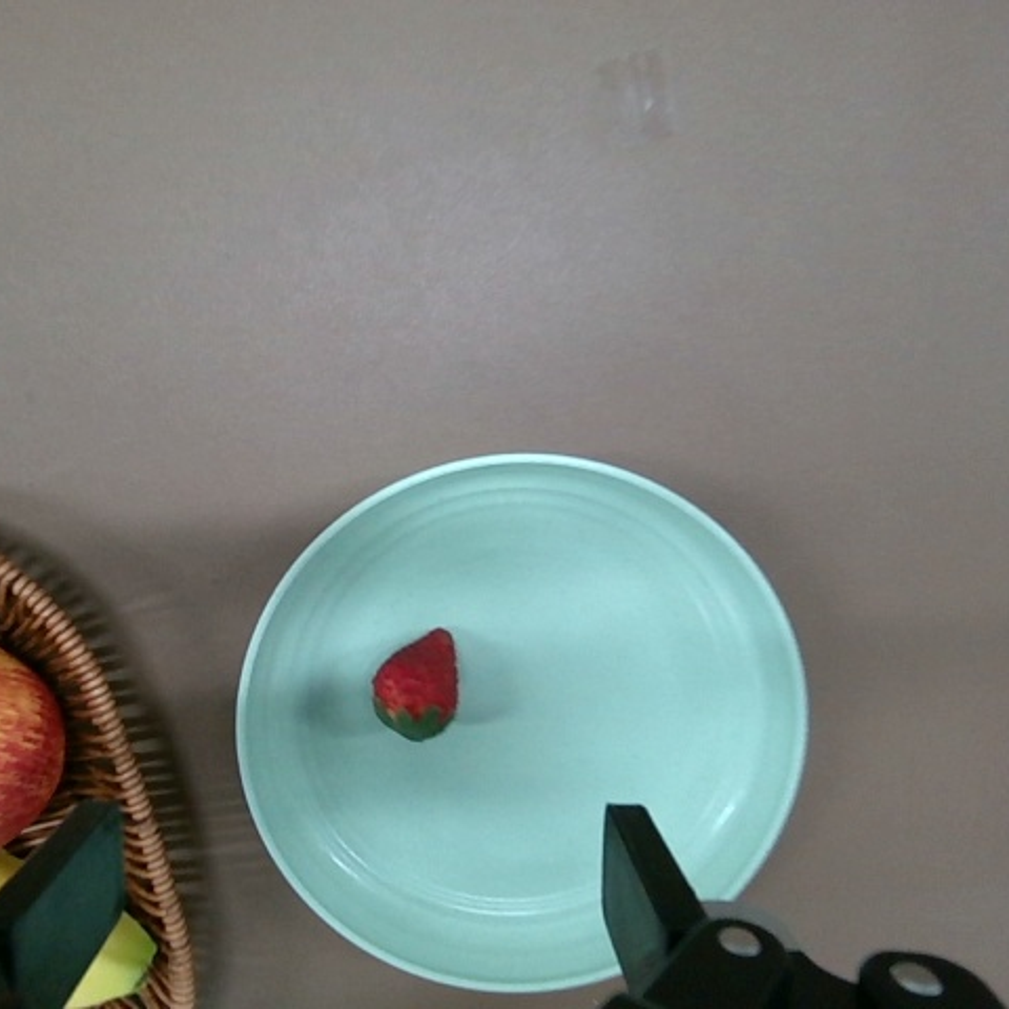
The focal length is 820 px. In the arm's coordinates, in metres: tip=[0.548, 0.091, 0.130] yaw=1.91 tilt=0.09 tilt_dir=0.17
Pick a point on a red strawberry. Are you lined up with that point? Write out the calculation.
Red strawberry: at (417, 682)
Where the gripper would land: (393, 620)
Error right in the picture ≈ 0.008 m
Error up in the picture ≈ -0.012 m
Picture right, in the arm's axes = (cos(yaw), sin(yaw)) = (cos(1.91), sin(1.91)) = (-0.333, 0.943)
Picture up, in the arm's axes = (-sin(yaw), cos(yaw)) = (-0.943, -0.333)
Move = error right · picture right + error up · picture up = 0.008 · (-0.333, 0.943) + (-0.012) · (-0.943, -0.333) = (0.009, 0.012) m
Goal = tip + move = (0.548, 0.091) + (0.009, 0.012) = (0.557, 0.103) m
Length of the move = √(0.009² + 0.012²) = 0.015 m
Lined up (within 0.02 m)? 0.015 < 0.02, so yes
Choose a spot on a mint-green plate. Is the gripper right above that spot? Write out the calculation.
Mint-green plate: at (631, 667)
Where the gripper would land: (393, 620)
Error right in the picture ≈ 0.086 m
Error up in the picture ≈ -0.020 m
Picture right, in the arm's axes = (cos(yaw), sin(yaw)) = (cos(1.91), sin(1.91)) = (-0.333, 0.943)
Picture up, in the arm's axes = (-sin(yaw), cos(yaw)) = (-0.943, -0.333)
Move = error right · picture right + error up · picture up = 0.086 · (-0.333, 0.943) + (-0.020) · (-0.943, -0.333) = (-0.010, 0.088) m
Goal = tip + move = (0.548, 0.091) + (-0.010, 0.088) = (0.538, 0.179) m
Length of the move = √((-0.010)² + 0.088²) = 0.089 m
Lined up (within 0.02 m)? 0.089 ≥ 0.02, so no
